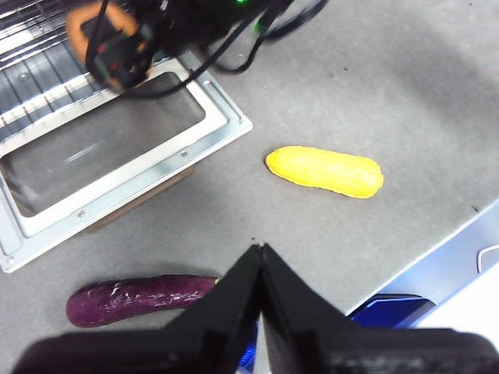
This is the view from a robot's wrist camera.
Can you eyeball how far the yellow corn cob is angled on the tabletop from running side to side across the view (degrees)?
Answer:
13°.
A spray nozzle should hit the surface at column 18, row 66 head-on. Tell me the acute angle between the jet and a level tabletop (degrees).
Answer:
84°.
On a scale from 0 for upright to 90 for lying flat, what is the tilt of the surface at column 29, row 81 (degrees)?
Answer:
62°.
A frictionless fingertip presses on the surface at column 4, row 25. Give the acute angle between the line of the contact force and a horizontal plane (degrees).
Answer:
68°.
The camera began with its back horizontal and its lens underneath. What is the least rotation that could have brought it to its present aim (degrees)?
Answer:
22°.
